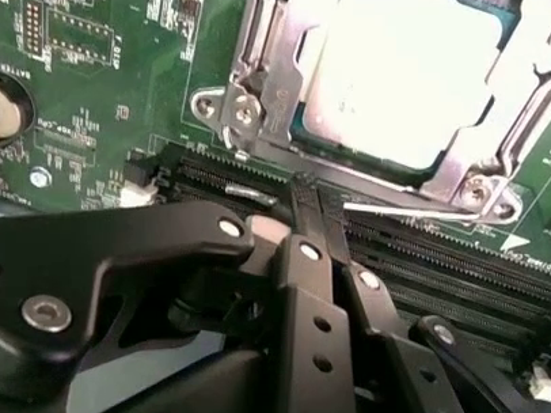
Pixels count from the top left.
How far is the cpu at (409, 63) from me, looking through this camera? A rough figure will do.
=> 14cm.
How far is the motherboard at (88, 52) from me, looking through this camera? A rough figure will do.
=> 16cm.
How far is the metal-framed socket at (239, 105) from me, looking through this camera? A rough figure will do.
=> 15cm.
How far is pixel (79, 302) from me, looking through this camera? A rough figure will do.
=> 7cm.
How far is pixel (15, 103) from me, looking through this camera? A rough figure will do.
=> 17cm.
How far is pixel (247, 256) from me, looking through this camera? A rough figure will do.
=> 11cm.
